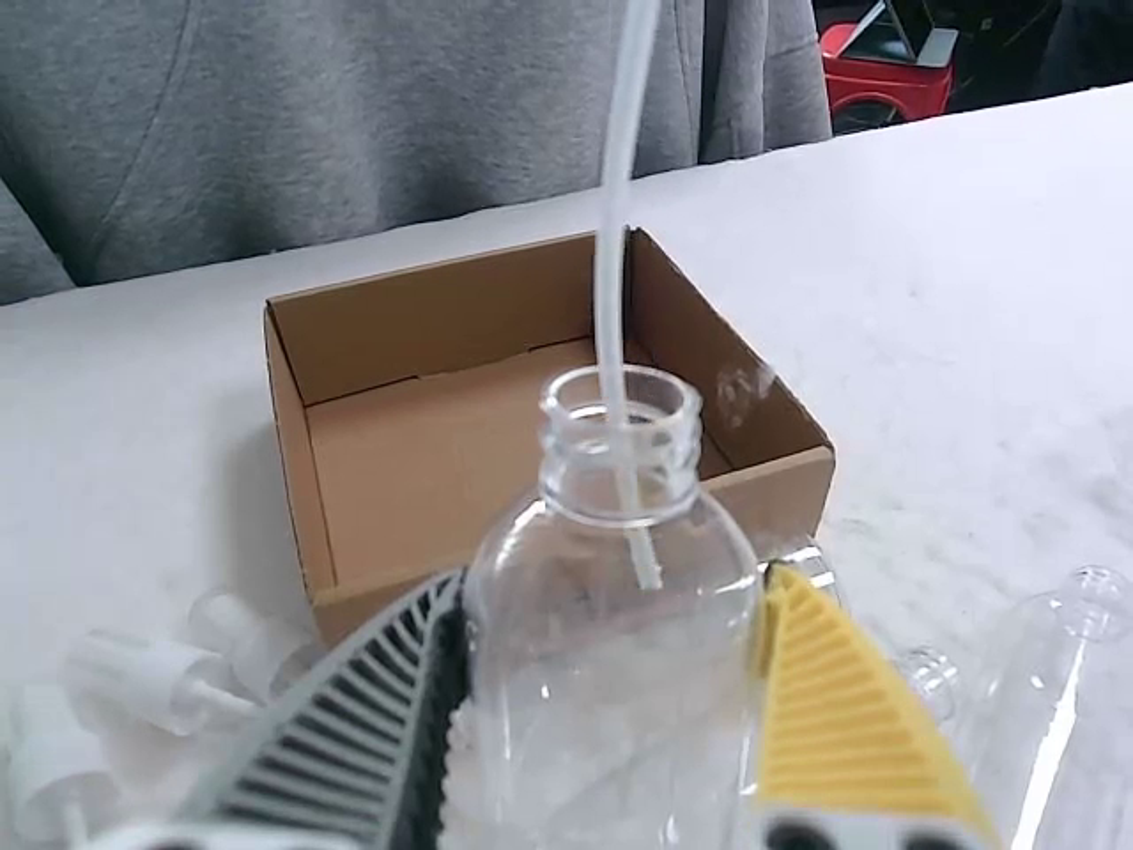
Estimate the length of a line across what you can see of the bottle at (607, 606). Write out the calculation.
Real size ~ 4.3 cm
Opposite edges: (466, 605), (754, 608)
Size in pixels = sqrt((754 - 466)**2 + (608 - 605)**2) = 288 px
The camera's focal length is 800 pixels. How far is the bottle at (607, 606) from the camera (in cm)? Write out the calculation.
Distance from the camera = focal length * real size / size in pixels = 800 * 4.3 / 288 = 11.9 cm
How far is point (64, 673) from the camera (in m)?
0.30
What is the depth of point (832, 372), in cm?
41.9
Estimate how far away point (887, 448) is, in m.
0.37
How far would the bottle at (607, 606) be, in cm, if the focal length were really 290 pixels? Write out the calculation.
Distance from the camera = focal length * real size / size in pixels = 290 * 4.3 / 288 = 4.3 cm
